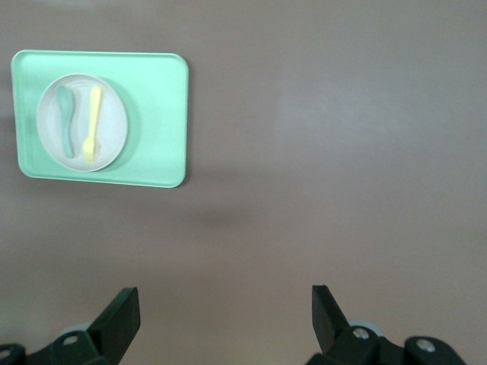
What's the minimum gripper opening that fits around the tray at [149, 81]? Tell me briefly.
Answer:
Roughly 26.8cm.
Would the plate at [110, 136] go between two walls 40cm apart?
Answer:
yes
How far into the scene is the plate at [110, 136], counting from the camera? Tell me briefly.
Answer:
Approximately 61.0cm.
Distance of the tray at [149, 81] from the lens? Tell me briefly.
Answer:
Close to 58.8cm.
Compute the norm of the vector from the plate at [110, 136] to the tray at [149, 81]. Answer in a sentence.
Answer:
It comes to 14.0cm.
